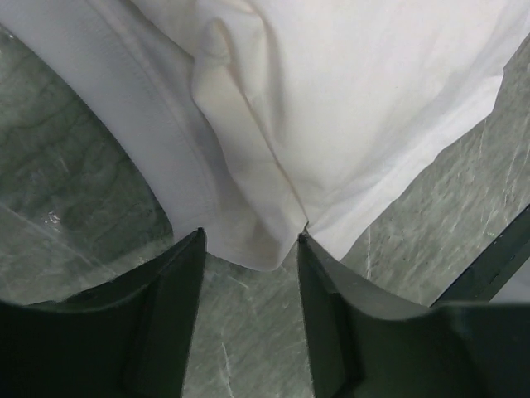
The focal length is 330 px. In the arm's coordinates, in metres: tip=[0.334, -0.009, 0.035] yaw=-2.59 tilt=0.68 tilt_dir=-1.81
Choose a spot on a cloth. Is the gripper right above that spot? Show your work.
Cloth: at (328, 99)
Where the gripper would land: (235, 224)
Offset right in the image ≈ 0.033 m
Offset up in the image ≈ 0.061 m
Image right, in the arm's axes = (cos(yaw), sin(yaw)) = (cos(-2.59), sin(-2.59)) = (-0.852, -0.524)
Image up, in the arm's axes = (-sin(yaw), cos(yaw)) = (0.524, -0.852)
Move = offset right × image right + offset up × image up = 0.033 × (-0.852, -0.524) + 0.061 × (0.524, -0.852) = (0.004, -0.069) m
Target = tip + move = (0.334, -0.009) + (0.004, -0.069) = (0.338, -0.078) m
Length of the move = √(0.004² + (-0.069)²) = 0.069 m
Lined up (within 0.02 m)? 0.069 ≥ 0.02, so no
